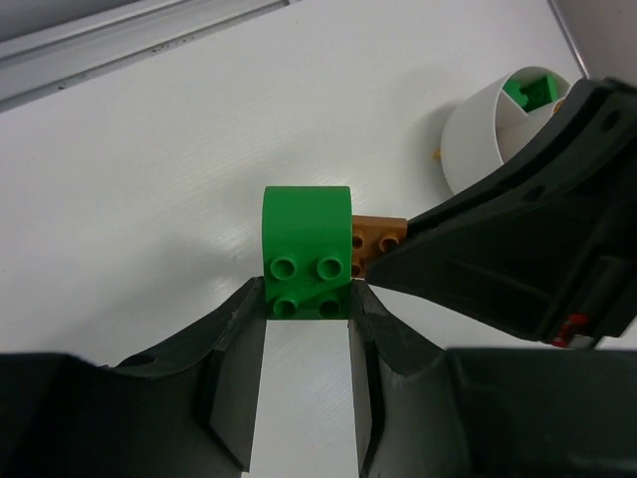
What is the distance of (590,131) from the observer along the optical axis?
13.7cm

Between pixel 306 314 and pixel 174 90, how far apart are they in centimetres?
27.3

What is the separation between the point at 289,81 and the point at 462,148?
18.2 centimetres

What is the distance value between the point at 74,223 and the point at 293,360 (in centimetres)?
21.0

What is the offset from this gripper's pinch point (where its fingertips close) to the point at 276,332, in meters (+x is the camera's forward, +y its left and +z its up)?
(0.197, 0.034, -0.062)

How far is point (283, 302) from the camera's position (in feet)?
0.46

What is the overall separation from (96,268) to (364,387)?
279mm

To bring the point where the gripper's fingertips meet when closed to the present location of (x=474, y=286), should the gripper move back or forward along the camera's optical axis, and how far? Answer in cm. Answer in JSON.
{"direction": "forward", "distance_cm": 2.2}

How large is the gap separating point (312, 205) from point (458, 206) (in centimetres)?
7.5

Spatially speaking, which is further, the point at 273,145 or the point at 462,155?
the point at 462,155

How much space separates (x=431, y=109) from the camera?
1.443 ft

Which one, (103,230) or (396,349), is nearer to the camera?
(396,349)

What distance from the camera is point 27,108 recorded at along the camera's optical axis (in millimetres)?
288

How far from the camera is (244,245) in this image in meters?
0.34

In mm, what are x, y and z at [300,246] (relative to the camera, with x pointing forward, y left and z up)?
(133, 7, -1)

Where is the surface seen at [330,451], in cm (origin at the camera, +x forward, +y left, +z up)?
(35.6, -0.9, -19.1)

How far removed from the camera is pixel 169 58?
33.1 cm

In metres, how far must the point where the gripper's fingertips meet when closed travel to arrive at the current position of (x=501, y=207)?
0.08

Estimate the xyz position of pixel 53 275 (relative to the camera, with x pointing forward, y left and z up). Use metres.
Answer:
(0.284, 0.198, -0.023)

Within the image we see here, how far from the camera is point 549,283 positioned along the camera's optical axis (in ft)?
0.52

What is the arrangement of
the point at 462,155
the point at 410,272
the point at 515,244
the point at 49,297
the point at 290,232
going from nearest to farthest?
1. the point at 290,232
2. the point at 515,244
3. the point at 410,272
4. the point at 49,297
5. the point at 462,155

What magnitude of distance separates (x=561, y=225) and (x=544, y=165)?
2.7 centimetres

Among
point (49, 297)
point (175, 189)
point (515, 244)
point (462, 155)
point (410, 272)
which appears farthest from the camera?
point (462, 155)

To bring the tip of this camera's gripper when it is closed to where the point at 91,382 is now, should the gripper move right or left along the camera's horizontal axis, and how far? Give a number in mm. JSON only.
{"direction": "left", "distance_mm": 20}

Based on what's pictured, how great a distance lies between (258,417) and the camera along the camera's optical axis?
333 mm

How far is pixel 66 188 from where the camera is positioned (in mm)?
292

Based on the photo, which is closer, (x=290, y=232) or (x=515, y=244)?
(x=290, y=232)
